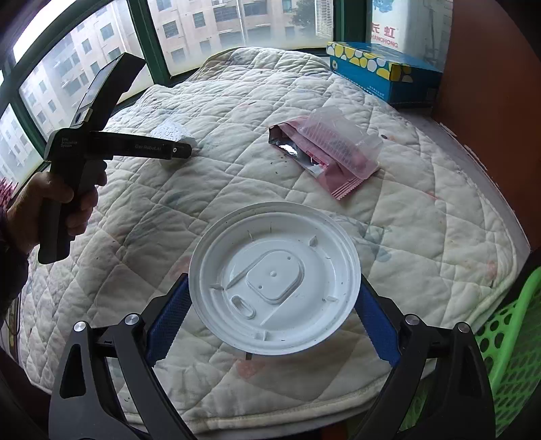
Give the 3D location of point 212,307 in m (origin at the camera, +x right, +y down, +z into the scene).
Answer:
(-0.031, 0.047, 0.100)

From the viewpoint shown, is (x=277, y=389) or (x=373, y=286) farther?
(x=373, y=286)

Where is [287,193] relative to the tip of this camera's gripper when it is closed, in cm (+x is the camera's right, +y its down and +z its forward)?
(1.3, -6.0, 6.2)

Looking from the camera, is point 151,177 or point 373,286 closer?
point 373,286

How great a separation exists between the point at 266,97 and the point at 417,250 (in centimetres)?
31.6

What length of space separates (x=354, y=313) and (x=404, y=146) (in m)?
0.209

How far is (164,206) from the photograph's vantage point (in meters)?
0.202

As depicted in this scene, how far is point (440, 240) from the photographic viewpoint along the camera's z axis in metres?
0.142

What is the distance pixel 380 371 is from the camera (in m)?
0.096

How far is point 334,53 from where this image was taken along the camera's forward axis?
334 millimetres

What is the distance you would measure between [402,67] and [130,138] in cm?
37.8

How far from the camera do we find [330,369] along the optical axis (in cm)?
10.3

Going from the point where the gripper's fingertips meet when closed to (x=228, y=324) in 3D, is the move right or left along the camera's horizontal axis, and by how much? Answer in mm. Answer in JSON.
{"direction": "left", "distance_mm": 23}

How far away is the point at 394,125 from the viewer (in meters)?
0.237

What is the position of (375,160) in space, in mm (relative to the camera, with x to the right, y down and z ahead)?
(110, -62, 197)

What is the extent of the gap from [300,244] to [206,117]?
0.279 metres

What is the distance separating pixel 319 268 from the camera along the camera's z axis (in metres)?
0.113

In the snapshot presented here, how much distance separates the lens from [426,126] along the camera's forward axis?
249 mm

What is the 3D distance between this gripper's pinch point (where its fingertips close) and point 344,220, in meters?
0.078

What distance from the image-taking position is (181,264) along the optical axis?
6.39 inches

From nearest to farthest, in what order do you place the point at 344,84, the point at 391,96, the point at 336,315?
the point at 336,315, the point at 391,96, the point at 344,84

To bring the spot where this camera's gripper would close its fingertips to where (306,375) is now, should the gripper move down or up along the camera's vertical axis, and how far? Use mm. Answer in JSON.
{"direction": "down", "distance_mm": 63}

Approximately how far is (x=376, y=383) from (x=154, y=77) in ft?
2.548

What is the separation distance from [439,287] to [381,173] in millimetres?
125

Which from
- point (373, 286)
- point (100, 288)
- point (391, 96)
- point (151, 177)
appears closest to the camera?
point (373, 286)

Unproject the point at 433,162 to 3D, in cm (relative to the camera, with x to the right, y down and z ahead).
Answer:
(19.8, -6.9, 19.3)

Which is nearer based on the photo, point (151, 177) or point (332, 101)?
point (151, 177)
